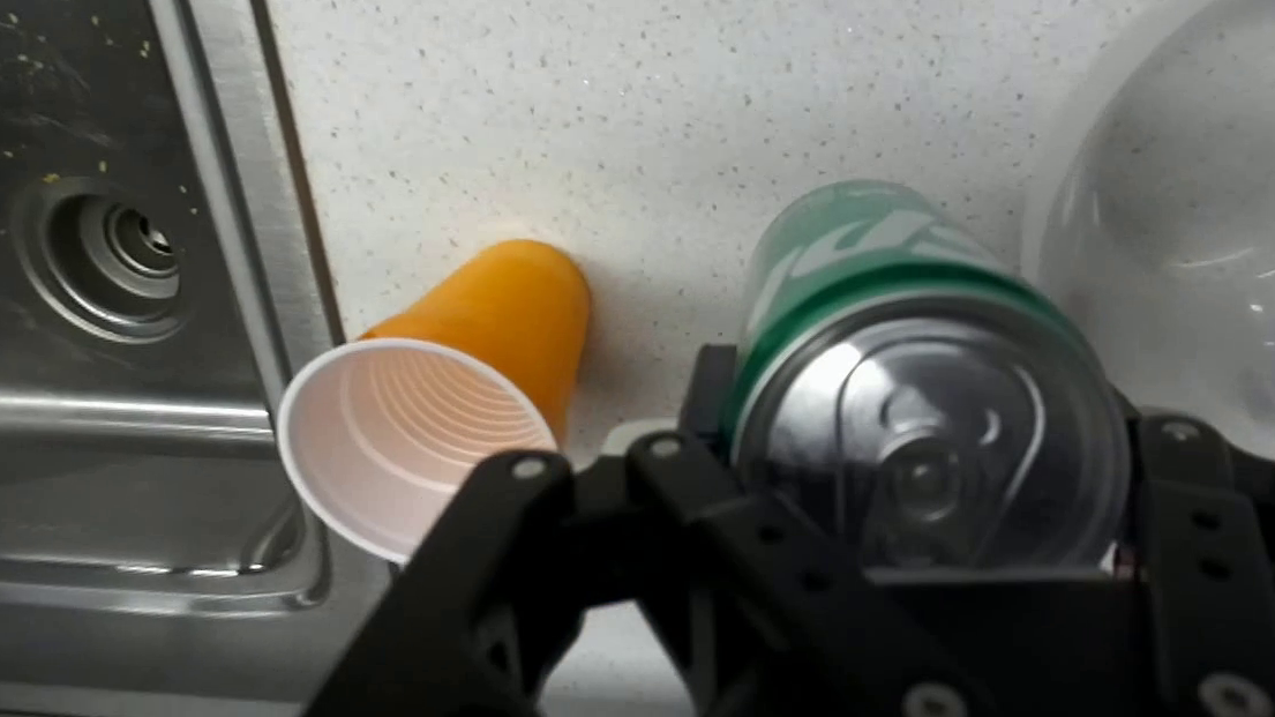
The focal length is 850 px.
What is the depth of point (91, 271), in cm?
40.9
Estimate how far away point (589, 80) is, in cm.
33.4
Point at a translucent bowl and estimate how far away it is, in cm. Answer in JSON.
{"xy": [1243, 204], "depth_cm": 33.7}
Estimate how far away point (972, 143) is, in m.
0.333
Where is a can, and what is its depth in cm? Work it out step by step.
Location: (925, 412)
Edges: (740, 353), (1120, 410)
Span in pixels = √((1120 − 740)² + (410 − 353)²) = 384 px
True span ≈ 5.7 cm
Depth = focal length × true span / span in pixels = 850 × 5.7 / 384 = 12.6 cm
